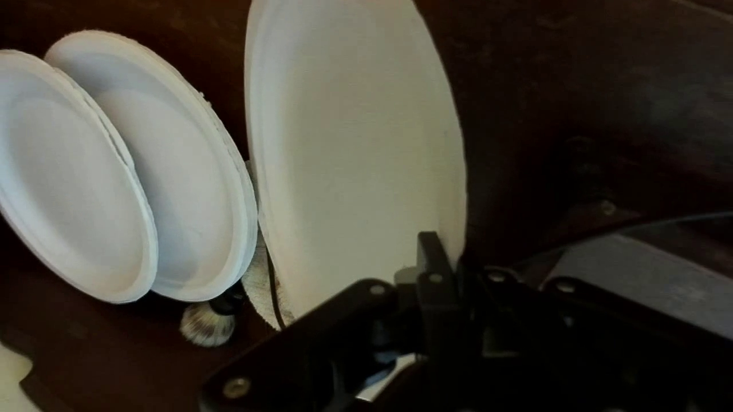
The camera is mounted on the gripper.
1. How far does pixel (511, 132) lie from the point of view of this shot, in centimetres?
30.4 cm
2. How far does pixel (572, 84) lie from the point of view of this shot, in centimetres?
27.8 cm
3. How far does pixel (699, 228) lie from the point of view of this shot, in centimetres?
18.8 cm
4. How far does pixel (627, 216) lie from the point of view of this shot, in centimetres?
19.1 cm
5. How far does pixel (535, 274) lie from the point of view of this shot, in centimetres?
21.0 cm
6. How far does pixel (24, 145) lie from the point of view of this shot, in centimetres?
42.5 cm
